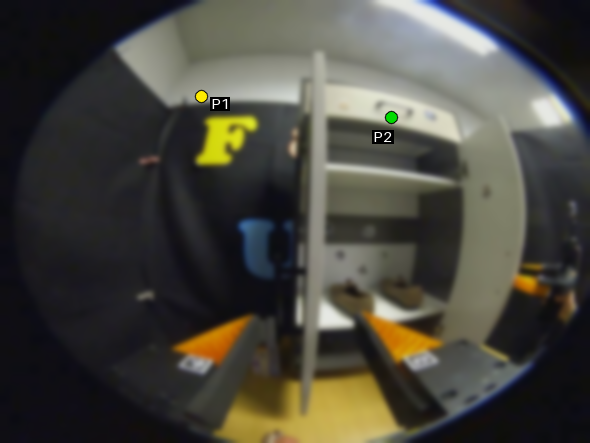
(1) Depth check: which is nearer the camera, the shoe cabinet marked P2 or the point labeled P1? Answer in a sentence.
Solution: Of the shoe cabinet marked P2 and the point labeled P1, the lower depth value goes to the shoe cabinet marked P2.
